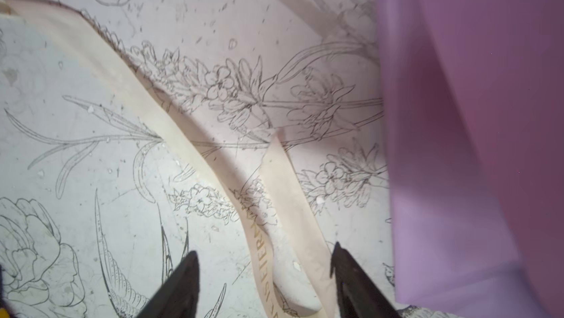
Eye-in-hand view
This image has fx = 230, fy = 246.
Lateral shift needed to align the end effector with the cream ribbon? Give it in centimeters.
=> Left: 14.8 centimeters
would 30 centimeters of forward travel leave the gripper short of the cream ribbon
=> No
how far up or down should you move the gripper, in its own frame, to line up on the cream ribbon? Give it in centimeters.
=> Up: 8.2 centimeters
